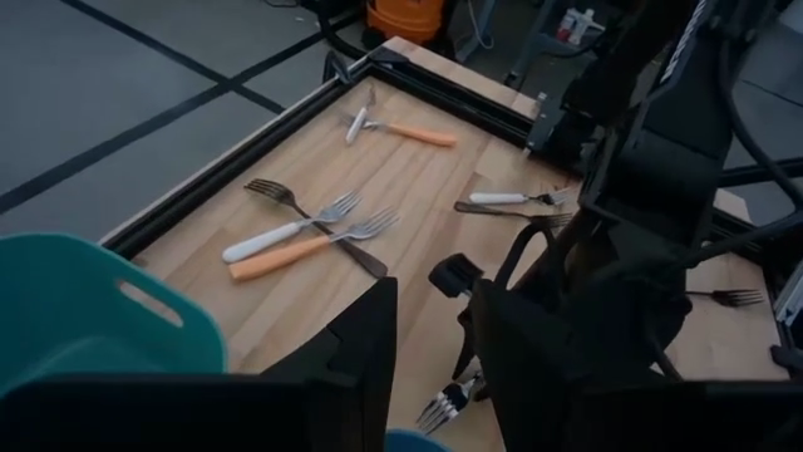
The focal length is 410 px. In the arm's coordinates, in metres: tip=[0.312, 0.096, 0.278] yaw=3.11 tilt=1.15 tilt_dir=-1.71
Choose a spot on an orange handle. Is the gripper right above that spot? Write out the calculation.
Orange handle: at (249, 269)
Going straight down, the gripper lands: below the picture
Error right in the picture ≈ -0.111 m
Error up in the picture ≈ 0.203 m
Picture right, in the arm's axes = (cos(yaw), sin(yaw)) = (cos(3.11), sin(3.11)) = (-1.000, 0.032)
Picture up, in the arm's axes = (-sin(yaw), cos(yaw)) = (-0.032, -1.000)
Move = error right × picture right + error up × picture up = -0.111 × (-1.000, 0.032) + 0.203 × (-0.032, -1.000) = (0.105, -0.207) m
Target = tip + move = (0.312, 0.096) + (0.105, -0.207) = (0.417, -0.111) m
Length of the move = √(0.105² + (-0.207)²) = 0.232 m
Lined up (within 0.02 m)? 0.232 ≥ 0.02, so no
